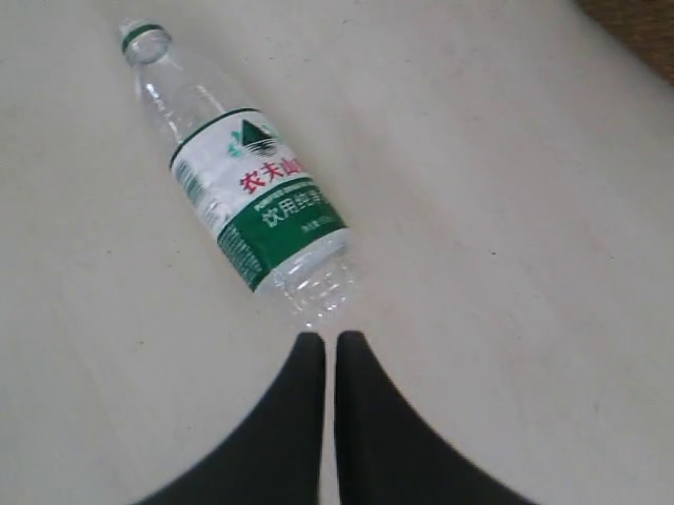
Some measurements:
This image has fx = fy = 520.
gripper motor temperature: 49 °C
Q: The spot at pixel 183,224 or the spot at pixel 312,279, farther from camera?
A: The spot at pixel 183,224 lies farther out.
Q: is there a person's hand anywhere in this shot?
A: no, no hand in view
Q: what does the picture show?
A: a clear plastic water bottle with a white and green label lies on a pale surface, with dark gripper fingers at the bottom and a bit of something brown in the top right corner.
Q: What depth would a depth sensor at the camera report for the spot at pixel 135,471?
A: It's 12.1 inches away.
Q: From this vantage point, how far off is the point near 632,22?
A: Somewhere near 12.6 inches.
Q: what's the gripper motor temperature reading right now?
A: 49 °C
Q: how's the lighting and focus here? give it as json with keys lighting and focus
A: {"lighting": "even, fairly soft", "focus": "slightly soft"}
